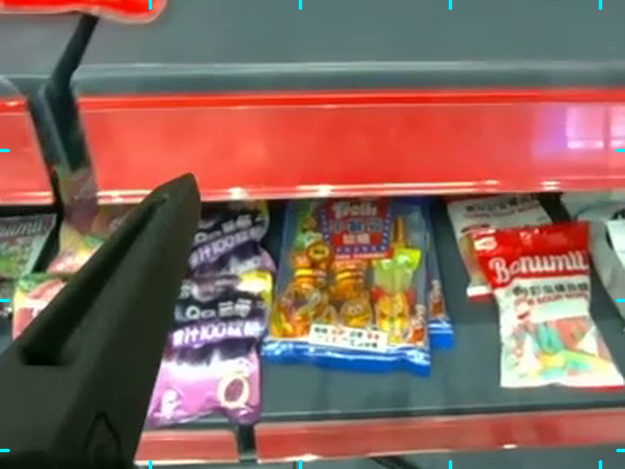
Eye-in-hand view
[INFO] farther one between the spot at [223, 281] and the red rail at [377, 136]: spot at [223, 281]
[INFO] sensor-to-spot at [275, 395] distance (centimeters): 54
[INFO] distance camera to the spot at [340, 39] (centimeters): 21
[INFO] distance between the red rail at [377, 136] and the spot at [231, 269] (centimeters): 43
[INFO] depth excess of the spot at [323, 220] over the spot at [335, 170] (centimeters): 39
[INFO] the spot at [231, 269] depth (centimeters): 61
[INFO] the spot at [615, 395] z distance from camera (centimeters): 51
